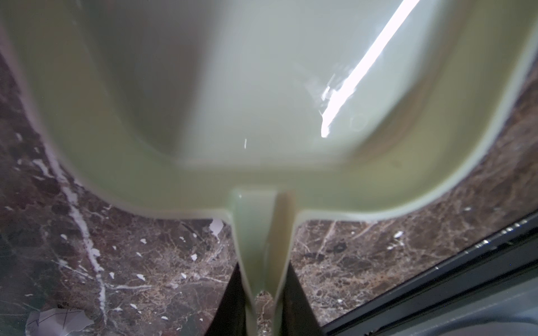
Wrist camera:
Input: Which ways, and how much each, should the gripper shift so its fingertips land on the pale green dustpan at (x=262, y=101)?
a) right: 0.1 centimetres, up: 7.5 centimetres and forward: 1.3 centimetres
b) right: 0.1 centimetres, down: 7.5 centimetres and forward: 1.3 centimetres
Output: a
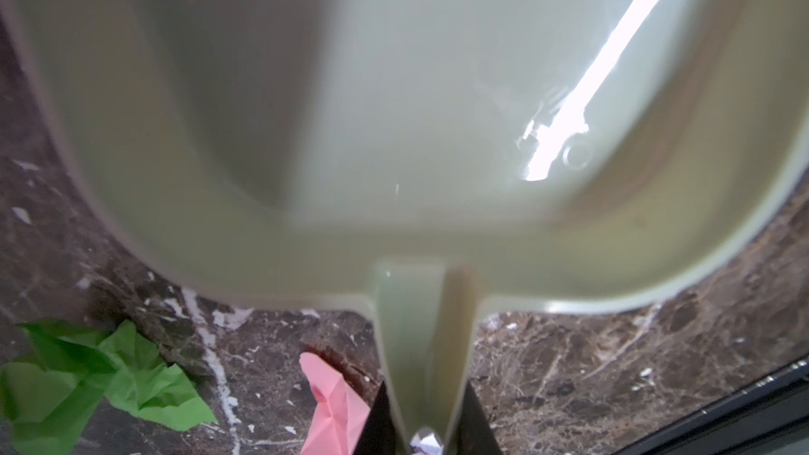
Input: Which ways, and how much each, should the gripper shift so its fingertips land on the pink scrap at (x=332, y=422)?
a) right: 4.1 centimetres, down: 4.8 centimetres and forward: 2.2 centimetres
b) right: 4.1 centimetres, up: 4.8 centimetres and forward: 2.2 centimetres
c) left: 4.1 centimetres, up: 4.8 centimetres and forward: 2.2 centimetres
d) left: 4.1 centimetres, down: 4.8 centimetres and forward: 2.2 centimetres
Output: d
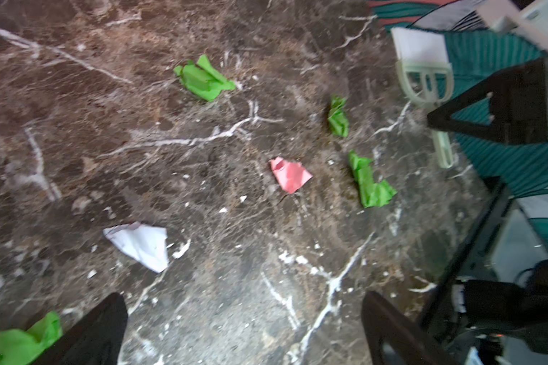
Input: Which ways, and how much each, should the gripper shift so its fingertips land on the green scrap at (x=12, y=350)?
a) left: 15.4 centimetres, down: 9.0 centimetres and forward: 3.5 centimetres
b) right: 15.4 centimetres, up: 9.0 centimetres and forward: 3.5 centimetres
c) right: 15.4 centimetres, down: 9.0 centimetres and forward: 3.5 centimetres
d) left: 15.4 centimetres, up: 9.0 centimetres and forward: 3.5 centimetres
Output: a
